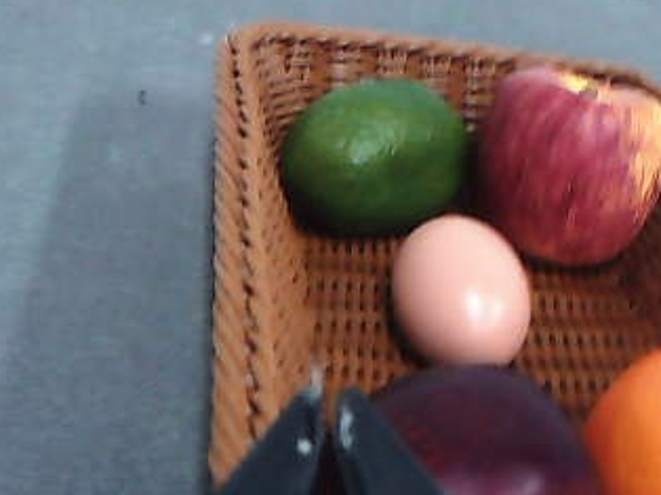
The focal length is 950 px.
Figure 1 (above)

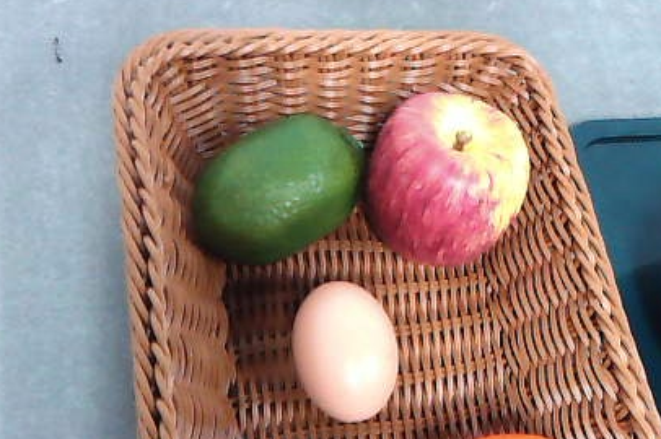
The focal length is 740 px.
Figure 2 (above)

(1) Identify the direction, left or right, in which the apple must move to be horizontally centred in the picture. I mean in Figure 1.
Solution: left
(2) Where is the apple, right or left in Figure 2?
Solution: right
